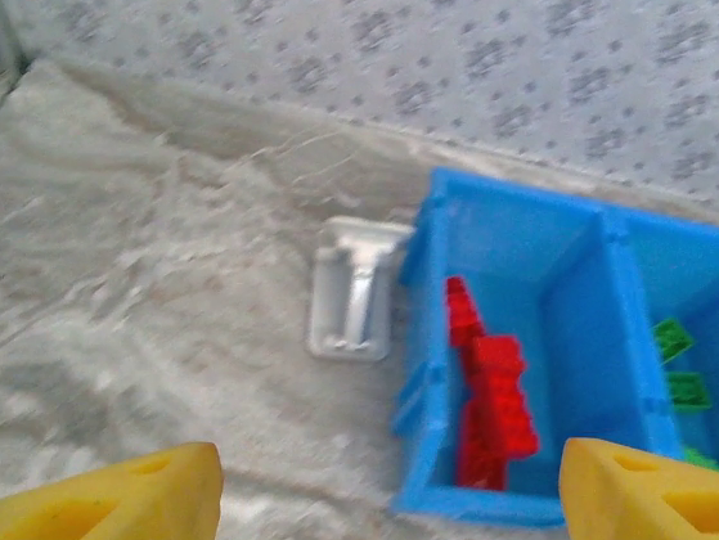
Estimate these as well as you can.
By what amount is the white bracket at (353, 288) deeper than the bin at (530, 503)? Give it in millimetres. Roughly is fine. around 68 mm
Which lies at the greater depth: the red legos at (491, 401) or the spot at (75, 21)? the spot at (75, 21)
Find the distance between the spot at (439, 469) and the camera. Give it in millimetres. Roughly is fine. around 375 mm
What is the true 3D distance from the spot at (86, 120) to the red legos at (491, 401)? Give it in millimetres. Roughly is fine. around 456 mm
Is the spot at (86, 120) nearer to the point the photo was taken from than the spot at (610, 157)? yep
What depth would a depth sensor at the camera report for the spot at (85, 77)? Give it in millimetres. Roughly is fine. around 532 mm
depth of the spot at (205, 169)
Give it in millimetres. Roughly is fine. around 494 mm
